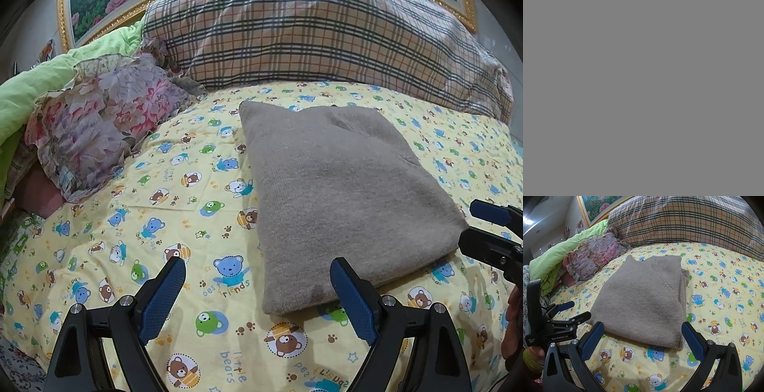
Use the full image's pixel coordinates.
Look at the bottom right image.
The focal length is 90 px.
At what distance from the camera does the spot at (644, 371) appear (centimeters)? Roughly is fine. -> about 12 centimeters
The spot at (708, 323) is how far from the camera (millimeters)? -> about 148 millimeters
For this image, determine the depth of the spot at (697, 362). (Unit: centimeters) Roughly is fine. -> about 11 centimeters
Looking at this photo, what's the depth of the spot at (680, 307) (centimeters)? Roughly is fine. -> about 15 centimeters
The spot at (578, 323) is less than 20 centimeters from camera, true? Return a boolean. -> true
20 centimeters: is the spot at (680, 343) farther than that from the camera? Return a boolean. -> false
